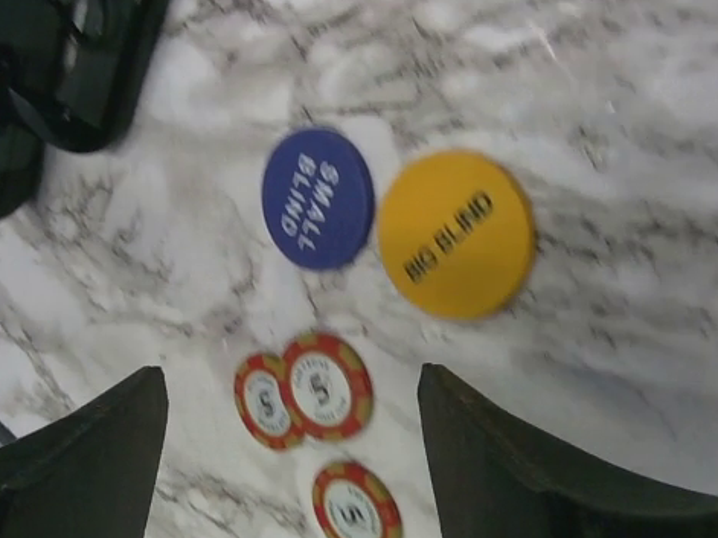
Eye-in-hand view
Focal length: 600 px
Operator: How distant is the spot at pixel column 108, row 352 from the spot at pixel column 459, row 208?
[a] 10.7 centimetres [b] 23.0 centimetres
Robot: [b]
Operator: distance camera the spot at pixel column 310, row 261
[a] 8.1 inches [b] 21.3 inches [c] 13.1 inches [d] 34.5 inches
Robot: [a]
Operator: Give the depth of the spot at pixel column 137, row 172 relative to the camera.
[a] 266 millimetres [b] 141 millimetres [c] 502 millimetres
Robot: [a]
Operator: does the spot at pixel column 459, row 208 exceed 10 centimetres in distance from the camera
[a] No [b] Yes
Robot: [b]
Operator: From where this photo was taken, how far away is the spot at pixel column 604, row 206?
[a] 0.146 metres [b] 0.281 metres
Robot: [a]
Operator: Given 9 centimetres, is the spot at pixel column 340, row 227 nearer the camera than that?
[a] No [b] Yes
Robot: [a]
